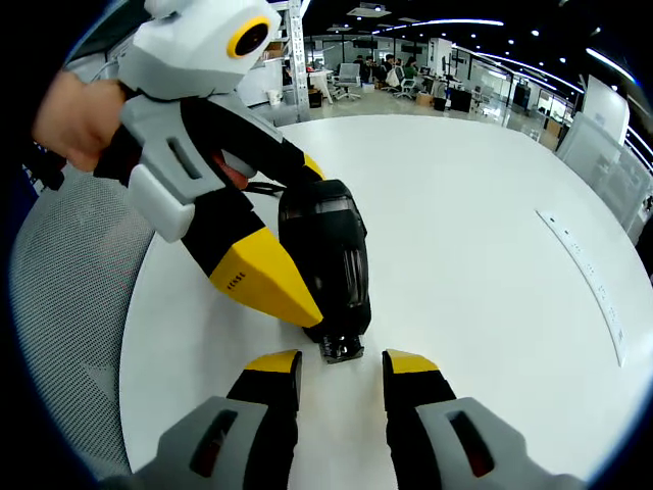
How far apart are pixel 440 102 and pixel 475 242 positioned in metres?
4.519

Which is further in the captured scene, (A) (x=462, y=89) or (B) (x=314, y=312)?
(A) (x=462, y=89)

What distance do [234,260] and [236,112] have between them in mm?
103

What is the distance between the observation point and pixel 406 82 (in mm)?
3494

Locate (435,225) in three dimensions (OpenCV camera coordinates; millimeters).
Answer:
(104, -26, 209)

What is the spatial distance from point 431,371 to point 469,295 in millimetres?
104

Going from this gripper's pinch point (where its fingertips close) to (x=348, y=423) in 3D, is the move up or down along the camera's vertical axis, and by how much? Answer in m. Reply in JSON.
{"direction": "down", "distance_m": 0.047}

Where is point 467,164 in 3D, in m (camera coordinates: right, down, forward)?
(0.225, -0.145, 0.299)

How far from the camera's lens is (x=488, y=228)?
0.202 m

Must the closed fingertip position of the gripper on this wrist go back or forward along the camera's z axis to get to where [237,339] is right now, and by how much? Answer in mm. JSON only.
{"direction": "forward", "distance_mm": 20}

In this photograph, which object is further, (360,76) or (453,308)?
(360,76)

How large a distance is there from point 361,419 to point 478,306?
12.4 centimetres

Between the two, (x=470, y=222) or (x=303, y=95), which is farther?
(x=303, y=95)

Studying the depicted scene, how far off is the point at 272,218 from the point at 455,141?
403 millimetres

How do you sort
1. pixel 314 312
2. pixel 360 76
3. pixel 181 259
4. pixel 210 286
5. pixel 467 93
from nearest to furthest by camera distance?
pixel 314 312
pixel 210 286
pixel 181 259
pixel 467 93
pixel 360 76

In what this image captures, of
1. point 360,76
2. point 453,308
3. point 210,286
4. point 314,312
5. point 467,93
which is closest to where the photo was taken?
point 314,312

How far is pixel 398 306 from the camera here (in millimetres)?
156

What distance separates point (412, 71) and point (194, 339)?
537.2 centimetres

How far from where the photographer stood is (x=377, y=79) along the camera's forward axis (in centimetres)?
396.9

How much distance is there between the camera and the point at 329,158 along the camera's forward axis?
316mm

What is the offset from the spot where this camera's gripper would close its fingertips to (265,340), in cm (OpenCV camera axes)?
(-5.5, 0.5, 1.9)

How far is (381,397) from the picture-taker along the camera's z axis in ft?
0.374

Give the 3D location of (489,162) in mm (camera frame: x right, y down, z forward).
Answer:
(291, -165, 310)

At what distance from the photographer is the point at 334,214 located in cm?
10.8

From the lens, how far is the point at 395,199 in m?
0.239

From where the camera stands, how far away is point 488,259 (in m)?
0.175

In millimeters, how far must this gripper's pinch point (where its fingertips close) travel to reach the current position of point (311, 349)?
26
